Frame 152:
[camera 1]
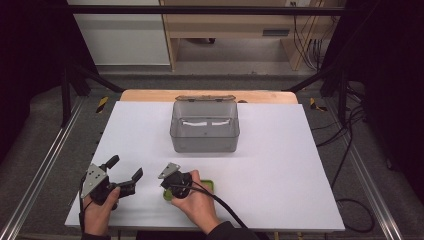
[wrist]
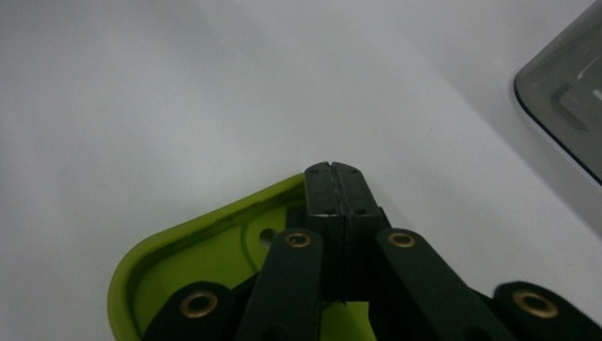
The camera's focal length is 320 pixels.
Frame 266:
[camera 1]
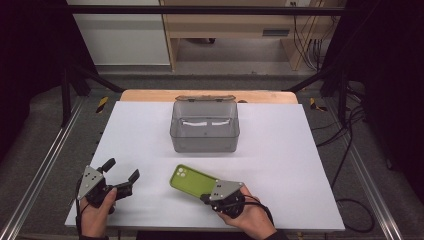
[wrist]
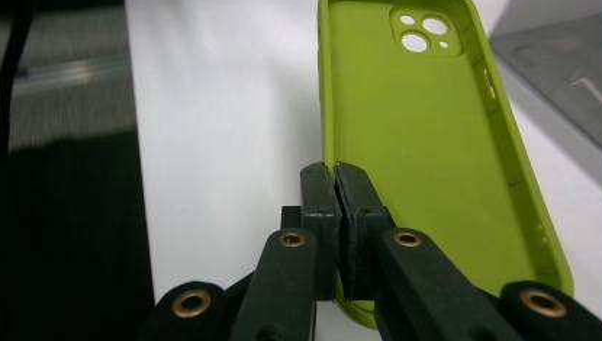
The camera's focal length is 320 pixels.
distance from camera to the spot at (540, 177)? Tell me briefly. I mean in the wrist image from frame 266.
173 mm.
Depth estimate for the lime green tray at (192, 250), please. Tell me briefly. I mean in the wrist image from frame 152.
Estimated at 99 mm.
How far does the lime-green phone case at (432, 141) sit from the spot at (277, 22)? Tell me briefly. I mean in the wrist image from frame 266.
Straight line: 169 mm.
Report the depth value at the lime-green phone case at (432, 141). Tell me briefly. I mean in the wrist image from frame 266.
130 mm.
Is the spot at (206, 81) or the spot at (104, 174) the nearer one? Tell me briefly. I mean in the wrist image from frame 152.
The spot at (104, 174) is closest.
